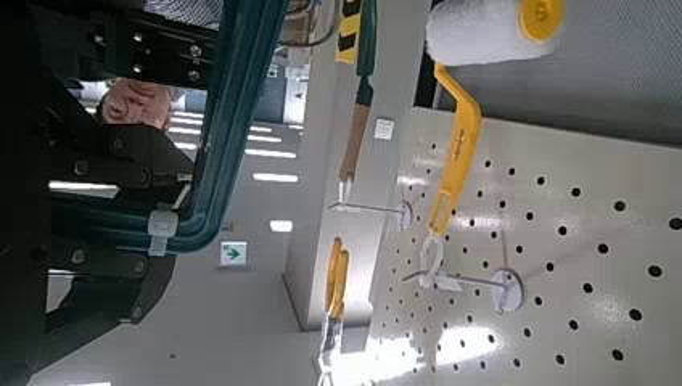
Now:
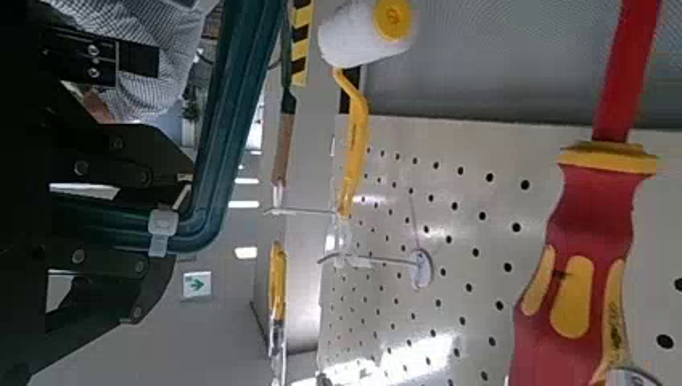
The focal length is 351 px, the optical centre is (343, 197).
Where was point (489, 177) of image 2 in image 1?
[619, 206]
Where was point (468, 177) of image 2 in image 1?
[587, 201]
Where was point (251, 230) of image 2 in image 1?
[287, 204]
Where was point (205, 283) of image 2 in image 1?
[240, 253]
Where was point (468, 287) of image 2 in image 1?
[573, 324]
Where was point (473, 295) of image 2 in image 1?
[579, 334]
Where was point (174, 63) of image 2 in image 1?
hidden
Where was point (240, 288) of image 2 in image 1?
[273, 260]
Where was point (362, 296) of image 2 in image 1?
[427, 305]
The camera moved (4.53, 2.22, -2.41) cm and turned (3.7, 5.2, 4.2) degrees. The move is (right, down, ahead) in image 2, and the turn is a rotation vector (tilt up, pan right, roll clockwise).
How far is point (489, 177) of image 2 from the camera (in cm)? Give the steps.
In image 1: (619, 206)
Lens distortion: small
Without the rotation = (619, 206) rotated by (-3.7, -5.2, -4.2) degrees = (572, 210)
Shift in x = 572 - 489 = 83 px
Pixels from centre = 572 - 343 = 229 px
Depth = (focal length * move right - pixels from centre * move ahead) / shift = (351 * 4.53 - 229 * (-2.41)) / 83 = (1590.03 - (-551.89)) / 83 = 2141.92 / 83 = 25.8 cm
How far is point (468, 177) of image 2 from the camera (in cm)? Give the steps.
In image 1: (587, 201)
Lens distortion: small
Without the rotation = (587, 201) rotated by (-3.7, -5.2, -4.2) degrees = (543, 207)
Shift in x = 543 - 468 = 75 px
Pixels from centre = 543 - 343 = 200 px
Depth = (focal length * move right - pixels from centre * move ahead) / shift = (351 * 4.53 - 200 * (-2.41)) / 75 = (1590.03 - (-482)) / 75 = 2072.03 / 75 = 27.6 cm
